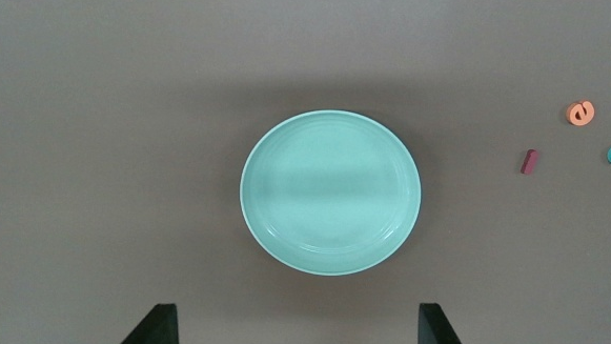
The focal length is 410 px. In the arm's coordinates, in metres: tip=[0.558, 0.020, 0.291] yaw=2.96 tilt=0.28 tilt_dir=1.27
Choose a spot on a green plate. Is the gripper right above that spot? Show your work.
Green plate: at (329, 184)
Going straight down, the gripper lands at: (323, 120)
Gap right in the image ≈ 0.005 m
Gap up in the image ≈ -0.076 m
Image right, in the arm's axes = (cos(yaw), sin(yaw)) = (cos(2.96), sin(2.96)) = (-0.984, 0.181)
Image up, in the arm's axes = (-sin(yaw), cos(yaw)) = (-0.181, -0.984)
Move = gap right * image right + gap up * image up = 0.005 * (-0.984, 0.181) + (-0.076) * (-0.181, -0.984) = (0.009, 0.076) m
Goal = tip + move = (0.558, 0.020) + (0.009, 0.076) = (0.567, 0.096) m
Distance to move = sqrt(0.009^2 + 0.076^2) = 0.077 m
Lined up (within 0.02 m)? 0.077 >= 0.02, so no
